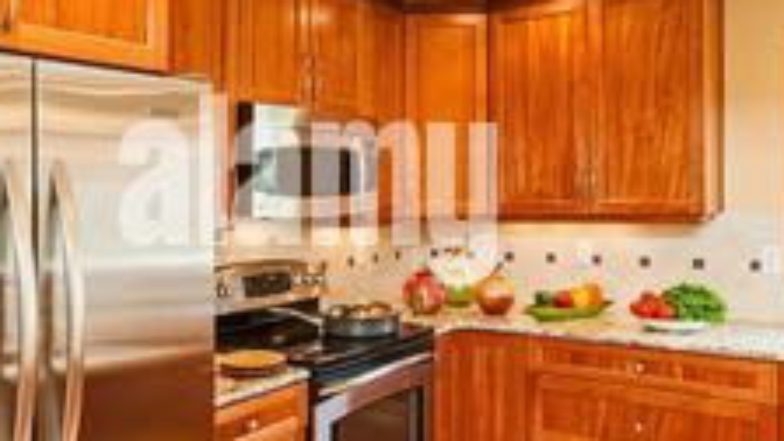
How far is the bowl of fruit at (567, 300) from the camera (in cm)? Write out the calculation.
Endpoints: (526, 311), (608, 298)
Physical size ≈ 37.2 cm
Size in the image = √((608 − 526)² + (311 − 298)²) = 83 px
Focal length ≈ 750 px
Depth = focal length × physical size / size in the image = 750 × 37.2 / 83 = 336.1 cm
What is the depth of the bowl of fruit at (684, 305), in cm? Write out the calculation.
Endpoints: (630, 305), (725, 303)
Physical size ≈ 38.6 cm
Size in the image = √((725 − 630)² + (305 − 303)²) = 95 px
Depth = focal length × physical size / size in the image = 750 × 38.6 / 95 = 304.7 cm
